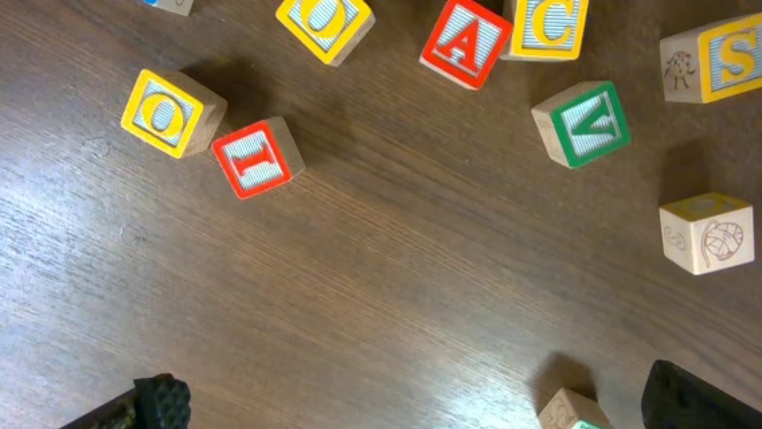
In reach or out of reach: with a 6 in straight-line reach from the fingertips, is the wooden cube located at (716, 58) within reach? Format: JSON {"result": false}
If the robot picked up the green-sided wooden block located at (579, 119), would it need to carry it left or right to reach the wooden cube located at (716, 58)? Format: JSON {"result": "right"}
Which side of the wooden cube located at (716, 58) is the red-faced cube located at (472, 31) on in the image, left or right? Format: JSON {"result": "left"}
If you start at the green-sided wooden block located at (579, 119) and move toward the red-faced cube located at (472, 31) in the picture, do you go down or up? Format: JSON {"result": "up"}
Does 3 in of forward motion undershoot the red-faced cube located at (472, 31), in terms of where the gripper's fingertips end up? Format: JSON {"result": true}
